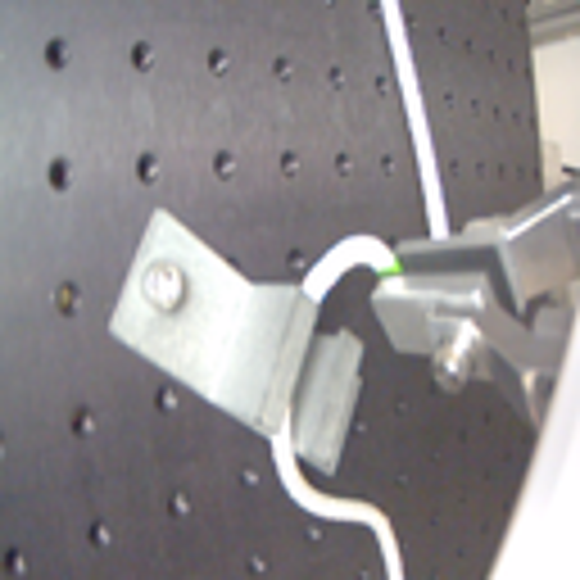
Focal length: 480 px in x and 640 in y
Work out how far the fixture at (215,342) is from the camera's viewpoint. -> about 136 mm
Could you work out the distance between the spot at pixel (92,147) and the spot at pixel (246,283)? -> about 54 mm
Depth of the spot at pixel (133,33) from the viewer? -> about 122 mm
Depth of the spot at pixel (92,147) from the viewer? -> about 116 mm
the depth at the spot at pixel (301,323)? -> about 123 mm
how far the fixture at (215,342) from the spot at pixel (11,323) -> about 57 mm
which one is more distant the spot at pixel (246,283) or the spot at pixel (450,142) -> the spot at pixel (450,142)
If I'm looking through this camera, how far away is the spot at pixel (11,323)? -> about 104 mm
